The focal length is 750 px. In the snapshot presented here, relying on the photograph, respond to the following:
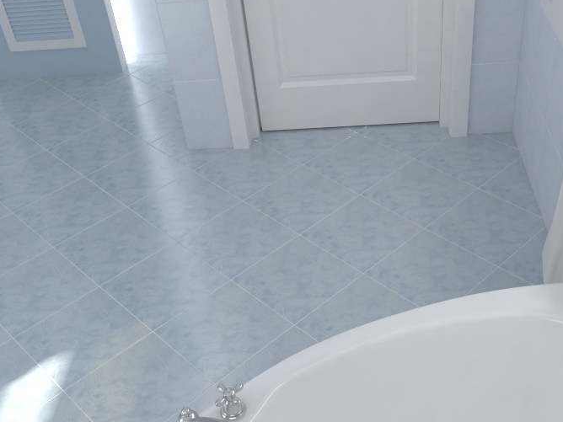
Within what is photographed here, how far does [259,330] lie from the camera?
2.44m

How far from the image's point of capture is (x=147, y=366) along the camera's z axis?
2374mm

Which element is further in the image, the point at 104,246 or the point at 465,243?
the point at 104,246

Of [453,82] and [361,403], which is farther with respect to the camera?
[453,82]

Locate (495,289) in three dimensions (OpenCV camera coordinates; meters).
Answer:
(0.72, 0.26, 2.47)

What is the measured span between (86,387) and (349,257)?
0.99m

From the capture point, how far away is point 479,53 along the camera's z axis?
3.02 meters

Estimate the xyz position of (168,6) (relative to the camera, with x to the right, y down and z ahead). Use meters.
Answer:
(-0.43, -0.79, 2.99)

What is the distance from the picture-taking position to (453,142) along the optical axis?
3210mm

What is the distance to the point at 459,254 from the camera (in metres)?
2.63

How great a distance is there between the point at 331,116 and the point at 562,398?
1.88 meters

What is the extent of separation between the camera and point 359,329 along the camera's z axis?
1788 mm

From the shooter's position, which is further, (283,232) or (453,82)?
(453,82)

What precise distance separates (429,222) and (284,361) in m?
1.23

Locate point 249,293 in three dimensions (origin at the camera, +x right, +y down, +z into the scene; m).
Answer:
(-0.11, 0.29, 2.59)

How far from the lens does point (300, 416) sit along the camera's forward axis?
68.7 inches

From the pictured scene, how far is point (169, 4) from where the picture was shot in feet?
9.78

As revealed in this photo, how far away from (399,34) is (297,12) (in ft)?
1.41

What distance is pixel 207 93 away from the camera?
3205 mm

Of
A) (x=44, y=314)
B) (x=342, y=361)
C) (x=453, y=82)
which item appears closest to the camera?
(x=342, y=361)

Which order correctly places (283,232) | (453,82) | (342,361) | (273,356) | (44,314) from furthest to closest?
(453,82)
(283,232)
(44,314)
(273,356)
(342,361)

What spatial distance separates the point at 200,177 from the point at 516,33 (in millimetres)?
1419

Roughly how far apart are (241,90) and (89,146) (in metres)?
0.79
